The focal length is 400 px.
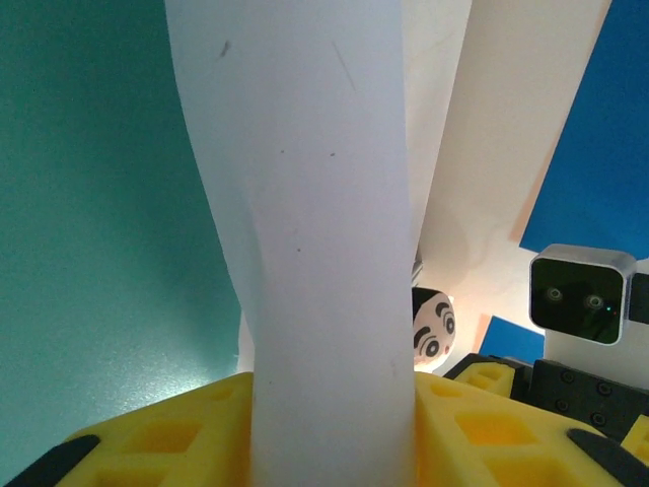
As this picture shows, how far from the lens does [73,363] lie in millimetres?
156

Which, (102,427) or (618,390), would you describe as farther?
(618,390)

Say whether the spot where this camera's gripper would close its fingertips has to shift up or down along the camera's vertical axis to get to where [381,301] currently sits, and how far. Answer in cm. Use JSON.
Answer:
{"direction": "up", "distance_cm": 2.5}

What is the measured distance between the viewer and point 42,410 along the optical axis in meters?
0.150

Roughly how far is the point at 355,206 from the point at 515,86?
497mm

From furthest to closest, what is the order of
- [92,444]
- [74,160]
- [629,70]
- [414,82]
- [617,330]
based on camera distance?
[629,70], [414,82], [617,330], [74,160], [92,444]

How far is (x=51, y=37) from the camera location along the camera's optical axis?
113 millimetres

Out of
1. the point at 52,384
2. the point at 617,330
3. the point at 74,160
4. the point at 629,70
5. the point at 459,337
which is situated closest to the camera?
the point at 74,160

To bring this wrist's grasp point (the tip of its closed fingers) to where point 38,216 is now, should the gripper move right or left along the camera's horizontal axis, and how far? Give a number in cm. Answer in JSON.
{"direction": "left", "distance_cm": 9.3}

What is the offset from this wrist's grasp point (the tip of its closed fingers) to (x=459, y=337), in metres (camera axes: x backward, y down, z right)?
(-0.567, 0.122, 0.222)

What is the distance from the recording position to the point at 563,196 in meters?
0.495

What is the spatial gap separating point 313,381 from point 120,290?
0.426 ft

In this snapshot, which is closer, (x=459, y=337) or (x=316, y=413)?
(x=316, y=413)

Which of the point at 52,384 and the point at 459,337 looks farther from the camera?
the point at 459,337

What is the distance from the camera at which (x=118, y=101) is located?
5.35 inches

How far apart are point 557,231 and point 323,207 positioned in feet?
1.782

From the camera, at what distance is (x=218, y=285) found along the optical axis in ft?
0.715

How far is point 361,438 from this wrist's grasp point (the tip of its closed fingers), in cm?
3.0

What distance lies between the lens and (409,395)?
7.2 cm

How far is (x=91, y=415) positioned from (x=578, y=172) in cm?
53.3

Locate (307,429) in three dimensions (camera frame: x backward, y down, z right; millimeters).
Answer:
(-62, 29, -3)

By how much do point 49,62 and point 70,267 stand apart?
0.068 metres

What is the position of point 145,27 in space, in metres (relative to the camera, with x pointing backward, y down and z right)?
(-0.135, -0.074, -0.062)

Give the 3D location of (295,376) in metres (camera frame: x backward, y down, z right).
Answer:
(-0.064, 0.021, -0.005)

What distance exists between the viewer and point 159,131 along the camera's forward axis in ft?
0.506

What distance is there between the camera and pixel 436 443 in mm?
66
